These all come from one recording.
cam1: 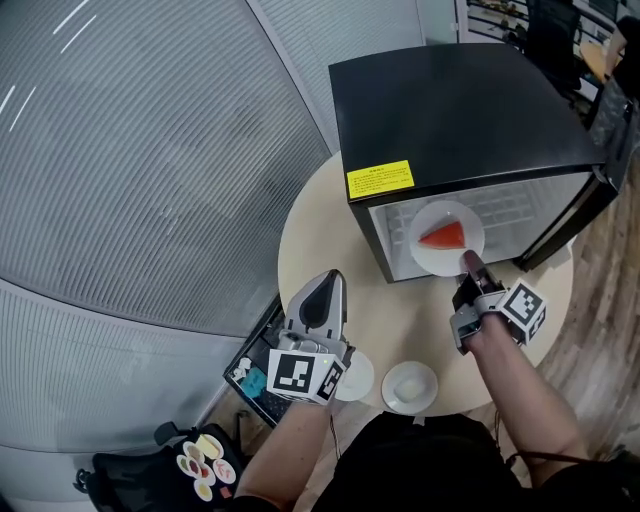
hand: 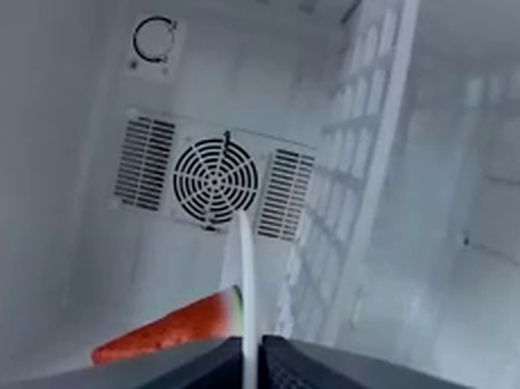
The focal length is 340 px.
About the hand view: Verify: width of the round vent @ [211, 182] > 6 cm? yes
